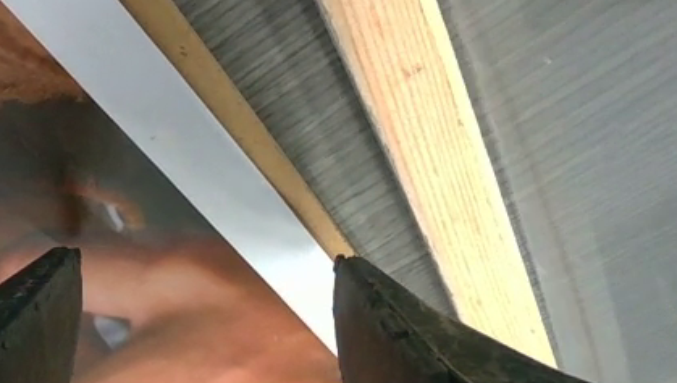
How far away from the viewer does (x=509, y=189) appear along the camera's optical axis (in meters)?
0.176

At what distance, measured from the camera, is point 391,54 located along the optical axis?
0.132m

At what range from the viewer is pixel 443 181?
5.95 inches

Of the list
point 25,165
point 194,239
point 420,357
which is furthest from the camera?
point 194,239

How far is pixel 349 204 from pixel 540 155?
4.5 cm

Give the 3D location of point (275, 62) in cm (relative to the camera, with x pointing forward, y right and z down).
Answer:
(13.8, -1.3, -2.6)

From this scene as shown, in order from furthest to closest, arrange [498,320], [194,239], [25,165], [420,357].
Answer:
[498,320], [194,239], [25,165], [420,357]

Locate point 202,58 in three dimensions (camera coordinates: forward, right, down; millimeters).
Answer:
(129, -26, -25)

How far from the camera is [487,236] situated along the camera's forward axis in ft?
0.538

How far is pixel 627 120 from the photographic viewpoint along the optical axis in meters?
0.171

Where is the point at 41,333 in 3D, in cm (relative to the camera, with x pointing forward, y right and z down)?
(10.8, -4.8, 2.3)

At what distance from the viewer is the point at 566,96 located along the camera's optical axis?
0.533 ft

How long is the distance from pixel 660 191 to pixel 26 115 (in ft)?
0.497

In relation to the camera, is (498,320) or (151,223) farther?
(498,320)

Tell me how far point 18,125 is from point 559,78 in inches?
4.46

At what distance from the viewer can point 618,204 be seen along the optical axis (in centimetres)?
18.8

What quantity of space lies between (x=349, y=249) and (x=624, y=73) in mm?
71

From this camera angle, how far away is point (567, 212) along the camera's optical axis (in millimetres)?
185

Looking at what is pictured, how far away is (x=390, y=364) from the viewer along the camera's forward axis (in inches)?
4.02

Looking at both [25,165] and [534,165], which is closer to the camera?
[25,165]

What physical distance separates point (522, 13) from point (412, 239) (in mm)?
60

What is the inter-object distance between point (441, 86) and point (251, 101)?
3.7 centimetres

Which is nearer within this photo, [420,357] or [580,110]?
[420,357]
